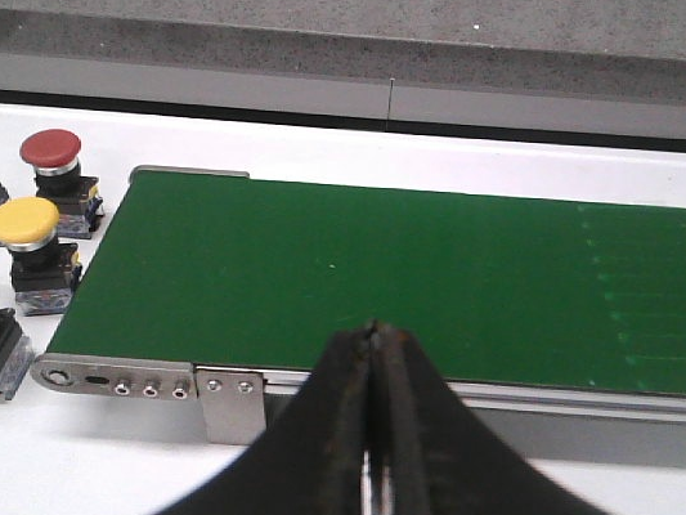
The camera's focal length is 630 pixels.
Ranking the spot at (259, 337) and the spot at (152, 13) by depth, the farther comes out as the spot at (152, 13).
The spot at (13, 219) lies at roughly 15 inches from the camera.
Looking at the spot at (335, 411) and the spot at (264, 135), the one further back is the spot at (264, 135).
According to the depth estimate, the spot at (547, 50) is 20 inches from the camera.
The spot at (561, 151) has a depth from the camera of 23 inches.
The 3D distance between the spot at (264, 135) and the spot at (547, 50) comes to 10 inches.
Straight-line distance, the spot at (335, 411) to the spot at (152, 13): 20 inches.
